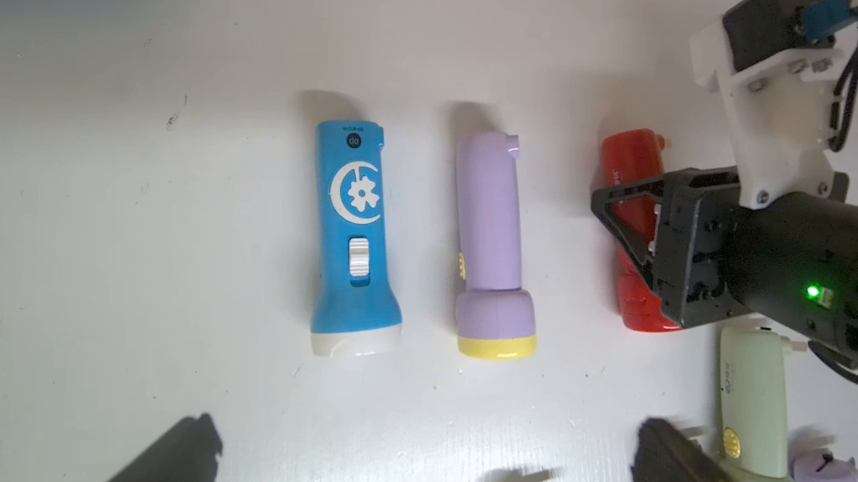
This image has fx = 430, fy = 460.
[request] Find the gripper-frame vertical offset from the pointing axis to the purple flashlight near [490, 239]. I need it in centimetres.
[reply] Go 4.3 cm down.
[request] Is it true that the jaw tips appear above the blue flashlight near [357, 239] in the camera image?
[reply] No.
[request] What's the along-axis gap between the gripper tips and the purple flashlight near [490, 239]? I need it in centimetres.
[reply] 14.8 cm in the pointing direction.
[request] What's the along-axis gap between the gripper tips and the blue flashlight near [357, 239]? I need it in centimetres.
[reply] 12.6 cm in the pointing direction.
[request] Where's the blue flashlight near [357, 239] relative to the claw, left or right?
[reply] Left, I think.
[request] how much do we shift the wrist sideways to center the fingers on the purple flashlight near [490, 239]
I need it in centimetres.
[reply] Just about 3.7 cm to the right.
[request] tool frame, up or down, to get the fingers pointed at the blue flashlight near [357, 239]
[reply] You'd move down.
